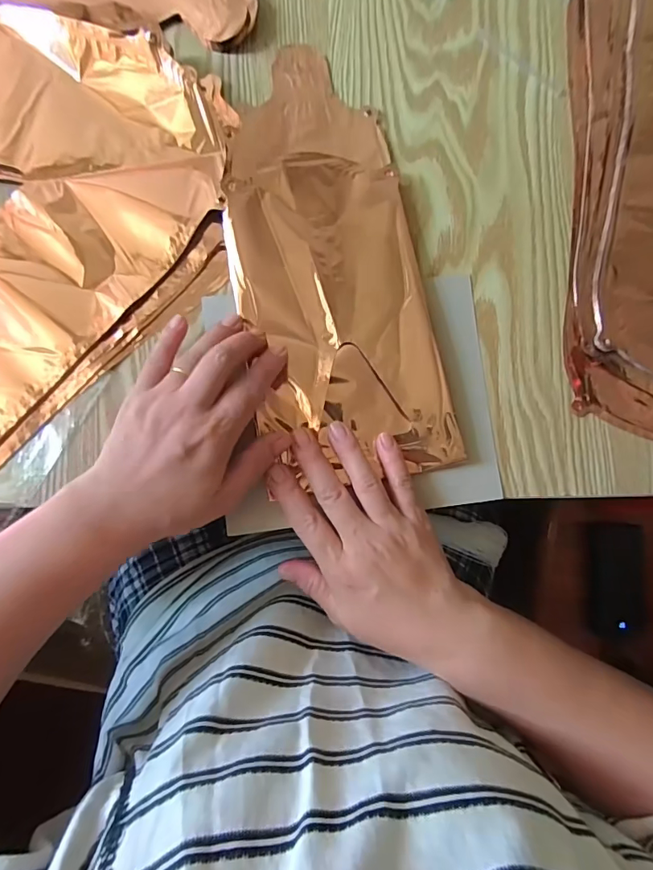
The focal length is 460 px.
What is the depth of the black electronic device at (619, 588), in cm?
64.8
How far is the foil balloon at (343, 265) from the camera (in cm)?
32.1
